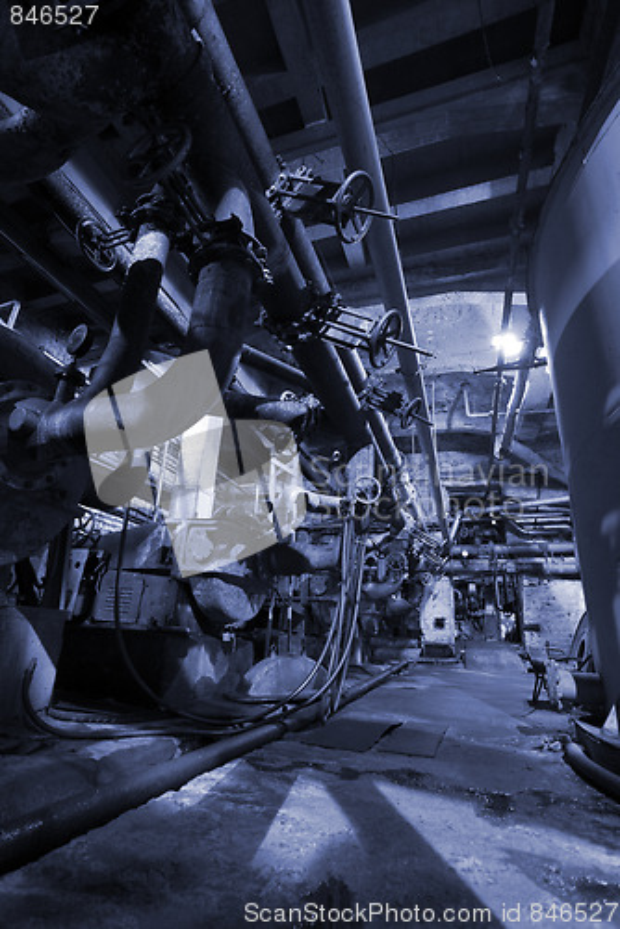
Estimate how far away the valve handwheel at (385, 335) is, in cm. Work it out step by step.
Opposite edges: (395, 309), (373, 368)
Real size ≈ 35.7 cm
Size in the image = √((395 - 373)² + (368 - 309)²) = 63 px
Focal length ≈ 460 px
Distance = focal length × real size / size in the image = 460 × 35.7 / 63 = 260.7 cm
